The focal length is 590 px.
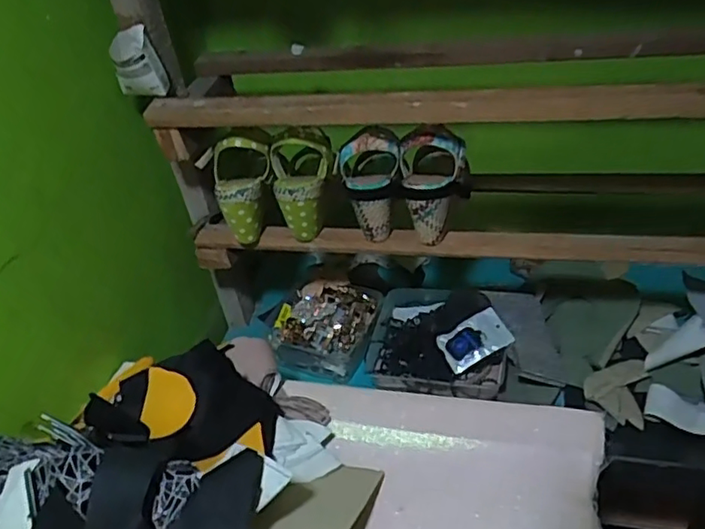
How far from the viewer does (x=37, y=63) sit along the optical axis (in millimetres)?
632

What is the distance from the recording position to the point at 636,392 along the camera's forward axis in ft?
2.688

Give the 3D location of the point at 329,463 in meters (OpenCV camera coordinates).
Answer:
(-0.025, 0.220, 0.651)

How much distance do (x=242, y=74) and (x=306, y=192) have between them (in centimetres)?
22.6

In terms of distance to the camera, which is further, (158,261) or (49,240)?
(158,261)

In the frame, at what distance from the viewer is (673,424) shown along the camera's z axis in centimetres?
76.0

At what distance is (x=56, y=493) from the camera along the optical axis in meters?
0.487

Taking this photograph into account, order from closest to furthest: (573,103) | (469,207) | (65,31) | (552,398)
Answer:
(573,103)
(65,31)
(552,398)
(469,207)

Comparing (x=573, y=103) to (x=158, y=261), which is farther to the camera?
(x=158, y=261)

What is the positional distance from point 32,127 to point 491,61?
1.735 ft

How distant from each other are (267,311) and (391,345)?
0.308 m

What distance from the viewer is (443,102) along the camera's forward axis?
0.623m

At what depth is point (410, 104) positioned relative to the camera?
649 millimetres

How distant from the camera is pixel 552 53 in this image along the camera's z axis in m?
0.683

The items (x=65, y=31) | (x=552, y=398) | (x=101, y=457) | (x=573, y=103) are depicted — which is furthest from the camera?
(x=552, y=398)

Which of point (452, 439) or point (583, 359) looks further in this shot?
point (583, 359)

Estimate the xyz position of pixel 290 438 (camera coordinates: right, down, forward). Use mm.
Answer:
(-69, 193, 652)

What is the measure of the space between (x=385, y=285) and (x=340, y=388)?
0.446 meters

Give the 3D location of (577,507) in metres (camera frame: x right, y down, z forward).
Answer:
(0.228, 0.246, 0.595)

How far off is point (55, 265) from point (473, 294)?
589 millimetres

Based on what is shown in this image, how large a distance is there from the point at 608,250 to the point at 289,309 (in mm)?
500

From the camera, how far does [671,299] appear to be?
917 mm

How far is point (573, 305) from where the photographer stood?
2.998ft
